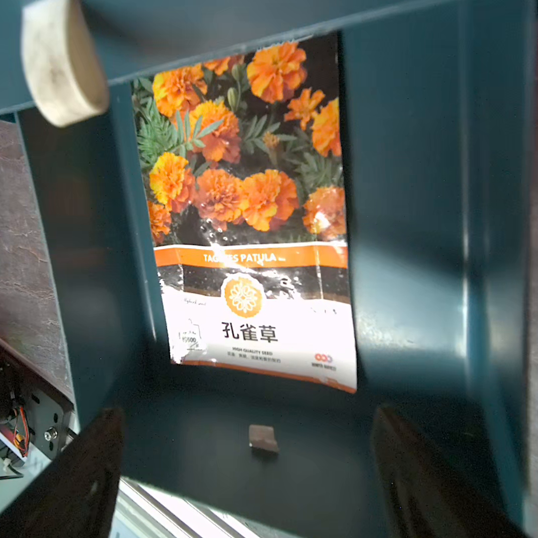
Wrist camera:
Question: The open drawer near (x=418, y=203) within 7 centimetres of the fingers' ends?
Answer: No.

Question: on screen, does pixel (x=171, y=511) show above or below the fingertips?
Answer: Below.

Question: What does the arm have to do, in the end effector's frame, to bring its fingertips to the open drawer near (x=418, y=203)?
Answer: Right by 7.3 centimetres / up by 3.6 centimetres / forward by 7.1 centimetres.

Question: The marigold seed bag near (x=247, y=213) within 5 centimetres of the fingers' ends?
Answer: No.

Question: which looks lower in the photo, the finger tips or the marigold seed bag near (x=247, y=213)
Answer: The finger tips.

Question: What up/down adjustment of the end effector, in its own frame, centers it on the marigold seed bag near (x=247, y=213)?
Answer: Up by 2.2 centimetres.

